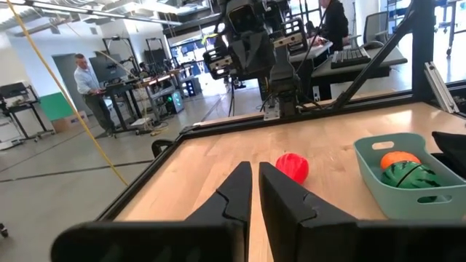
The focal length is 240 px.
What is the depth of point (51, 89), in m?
5.503
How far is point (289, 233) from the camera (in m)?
0.066
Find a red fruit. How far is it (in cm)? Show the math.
Location: (292, 164)
Endpoints: (280, 156), (307, 174)
Apparent size = √((307 − 280)² + (174 − 156)²) = 32 px
Physical size ≈ 5.7 cm
Distance from the camera = focal length × physical size / apparent size = 240 × 5.7 / 32 = 42.8 cm
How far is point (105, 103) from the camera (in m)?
4.664
